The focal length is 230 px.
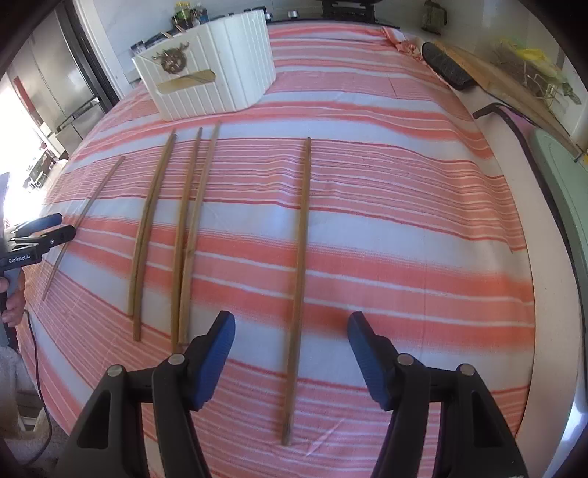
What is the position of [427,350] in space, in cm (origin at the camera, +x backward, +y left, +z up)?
(-10.6, -8.0, -5.7)

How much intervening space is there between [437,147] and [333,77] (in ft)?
0.63

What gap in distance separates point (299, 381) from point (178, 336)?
0.265ft

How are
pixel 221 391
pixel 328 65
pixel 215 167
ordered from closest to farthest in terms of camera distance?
pixel 221 391
pixel 215 167
pixel 328 65

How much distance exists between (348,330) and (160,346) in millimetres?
122

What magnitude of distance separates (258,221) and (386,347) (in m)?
0.12

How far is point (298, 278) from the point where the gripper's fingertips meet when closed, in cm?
2.3

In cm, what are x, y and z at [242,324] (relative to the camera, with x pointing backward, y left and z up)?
(-12.9, 2.9, -4.2)

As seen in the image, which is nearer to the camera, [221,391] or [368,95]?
[221,391]

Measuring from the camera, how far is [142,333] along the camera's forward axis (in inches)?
5.17

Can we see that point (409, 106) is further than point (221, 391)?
Yes

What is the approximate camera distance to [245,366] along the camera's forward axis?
118 mm

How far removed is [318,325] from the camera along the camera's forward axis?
4.87 inches

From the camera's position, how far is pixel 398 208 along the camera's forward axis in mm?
148

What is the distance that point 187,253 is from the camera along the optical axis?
0.503 feet

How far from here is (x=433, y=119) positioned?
18.0 centimetres

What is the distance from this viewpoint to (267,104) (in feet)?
0.75

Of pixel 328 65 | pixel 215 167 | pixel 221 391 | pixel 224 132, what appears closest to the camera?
pixel 221 391

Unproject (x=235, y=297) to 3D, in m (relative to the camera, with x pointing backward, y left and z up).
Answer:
(-0.137, 0.034, -0.027)

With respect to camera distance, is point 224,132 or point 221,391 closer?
point 221,391

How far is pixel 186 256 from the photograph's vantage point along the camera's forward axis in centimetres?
15.3

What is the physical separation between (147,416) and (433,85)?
523mm

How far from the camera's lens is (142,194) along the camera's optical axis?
0.19 m

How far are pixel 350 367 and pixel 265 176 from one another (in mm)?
151

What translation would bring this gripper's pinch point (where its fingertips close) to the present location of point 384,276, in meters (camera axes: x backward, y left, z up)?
(-0.001, -0.057, 0.023)

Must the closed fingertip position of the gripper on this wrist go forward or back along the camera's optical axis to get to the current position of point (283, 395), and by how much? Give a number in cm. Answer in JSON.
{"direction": "back", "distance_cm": 2.1}

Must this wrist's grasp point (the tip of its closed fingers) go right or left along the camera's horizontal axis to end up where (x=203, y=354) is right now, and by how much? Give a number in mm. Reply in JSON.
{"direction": "left", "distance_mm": 35}
